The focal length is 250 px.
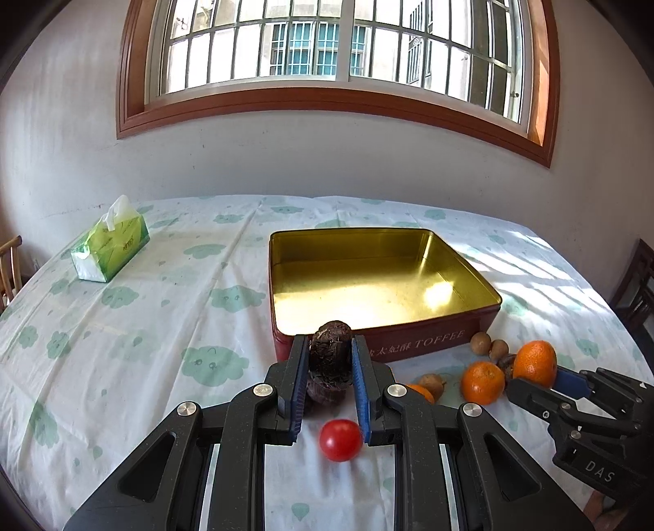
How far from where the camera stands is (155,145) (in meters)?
0.581

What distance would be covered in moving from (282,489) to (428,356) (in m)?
0.176

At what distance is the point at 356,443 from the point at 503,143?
0.860 meters

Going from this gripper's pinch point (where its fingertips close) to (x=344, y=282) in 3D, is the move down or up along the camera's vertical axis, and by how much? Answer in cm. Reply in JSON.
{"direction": "up", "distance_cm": 2.8}

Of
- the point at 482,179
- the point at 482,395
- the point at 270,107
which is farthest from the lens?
the point at 482,179

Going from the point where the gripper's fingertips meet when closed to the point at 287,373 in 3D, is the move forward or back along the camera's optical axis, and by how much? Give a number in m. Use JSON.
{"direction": "back", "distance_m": 0.046}

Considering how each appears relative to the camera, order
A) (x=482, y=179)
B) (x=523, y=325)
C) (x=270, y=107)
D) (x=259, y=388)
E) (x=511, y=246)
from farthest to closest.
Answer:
(x=482, y=179) > (x=270, y=107) > (x=511, y=246) > (x=523, y=325) > (x=259, y=388)

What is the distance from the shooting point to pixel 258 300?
0.276 m

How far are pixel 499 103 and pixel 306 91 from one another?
79.0 cm

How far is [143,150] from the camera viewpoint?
0.582 metres

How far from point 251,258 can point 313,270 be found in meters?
0.092

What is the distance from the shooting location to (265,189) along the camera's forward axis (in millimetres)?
687

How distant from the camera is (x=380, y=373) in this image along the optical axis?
0.089 metres

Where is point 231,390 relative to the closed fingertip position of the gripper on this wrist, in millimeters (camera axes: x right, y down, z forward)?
(-80, 59, 51)

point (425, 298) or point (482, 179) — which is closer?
point (425, 298)

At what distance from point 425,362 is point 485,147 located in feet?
2.369

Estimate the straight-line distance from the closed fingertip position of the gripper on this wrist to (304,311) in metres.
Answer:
0.139

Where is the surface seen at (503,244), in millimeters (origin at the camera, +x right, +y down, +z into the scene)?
(397, -74, 470)

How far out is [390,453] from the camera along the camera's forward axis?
146mm

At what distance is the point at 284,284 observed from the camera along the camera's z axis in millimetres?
302

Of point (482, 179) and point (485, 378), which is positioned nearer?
point (485, 378)

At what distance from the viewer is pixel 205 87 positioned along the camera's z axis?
0.589 m

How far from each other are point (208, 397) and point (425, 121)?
749 mm

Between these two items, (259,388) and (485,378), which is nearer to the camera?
(259,388)

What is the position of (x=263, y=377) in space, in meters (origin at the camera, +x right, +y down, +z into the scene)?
(-0.055, 0.085, 0.196)

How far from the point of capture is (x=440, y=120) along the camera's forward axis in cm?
55.4

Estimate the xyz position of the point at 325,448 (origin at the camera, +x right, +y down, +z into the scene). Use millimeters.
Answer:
(-2, 110, 134)
